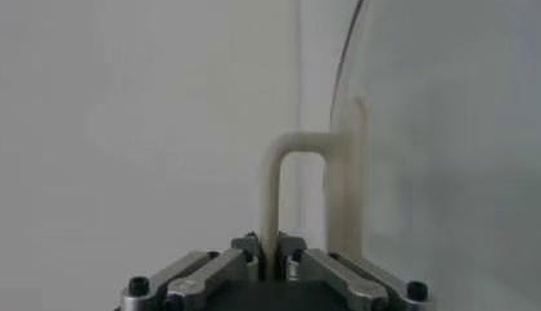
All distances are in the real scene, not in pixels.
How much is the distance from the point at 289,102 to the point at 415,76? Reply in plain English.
Roughly 25.6 cm in a straight line.

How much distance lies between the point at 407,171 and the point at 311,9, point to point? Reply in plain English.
About 26.5 cm, straight-line.

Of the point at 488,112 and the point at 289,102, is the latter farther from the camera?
Yes.

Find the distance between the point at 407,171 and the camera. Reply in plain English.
Maybe 30.4 cm.

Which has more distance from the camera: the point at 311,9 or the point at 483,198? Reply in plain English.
The point at 311,9 is deeper.

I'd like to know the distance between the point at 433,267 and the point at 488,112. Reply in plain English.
It's about 11.1 cm.

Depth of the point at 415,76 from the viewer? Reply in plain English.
28.9 cm or so.

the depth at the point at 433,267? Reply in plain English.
28.2 cm from the camera.

